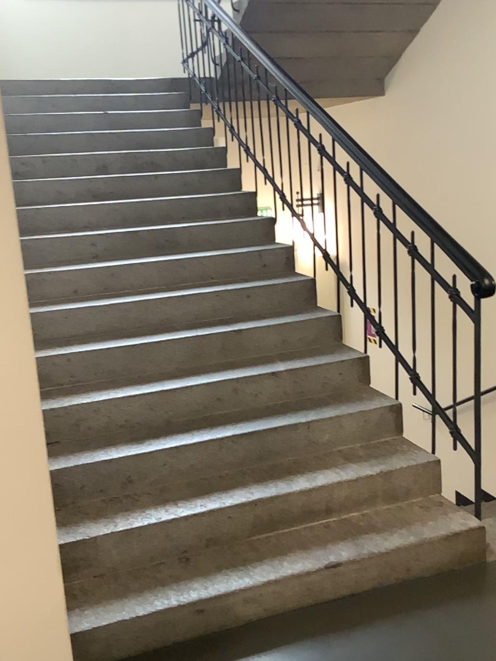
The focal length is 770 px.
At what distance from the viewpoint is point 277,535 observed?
2.90 m

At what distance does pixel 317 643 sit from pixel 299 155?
281 cm

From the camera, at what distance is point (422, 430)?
3.41 metres

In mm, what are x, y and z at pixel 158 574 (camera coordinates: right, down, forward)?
(-308, 843, 2691)

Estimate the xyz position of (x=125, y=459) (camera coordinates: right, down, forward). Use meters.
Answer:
(-0.48, 0.51, 3.10)

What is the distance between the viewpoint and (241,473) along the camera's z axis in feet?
10.1

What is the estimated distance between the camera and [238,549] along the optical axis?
2829 millimetres

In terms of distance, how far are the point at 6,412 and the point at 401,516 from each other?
1856 mm

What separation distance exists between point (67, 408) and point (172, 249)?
4.44ft

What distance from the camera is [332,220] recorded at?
13.3ft

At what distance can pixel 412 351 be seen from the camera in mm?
3409

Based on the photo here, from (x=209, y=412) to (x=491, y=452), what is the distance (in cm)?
134

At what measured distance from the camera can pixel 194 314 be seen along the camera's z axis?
3.89m

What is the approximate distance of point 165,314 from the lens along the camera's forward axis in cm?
387

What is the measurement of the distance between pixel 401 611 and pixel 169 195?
3009 mm

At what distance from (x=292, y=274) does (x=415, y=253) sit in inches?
43.9

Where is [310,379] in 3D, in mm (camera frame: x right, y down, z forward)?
(291, 229, 3576)

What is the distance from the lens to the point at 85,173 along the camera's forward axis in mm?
4889
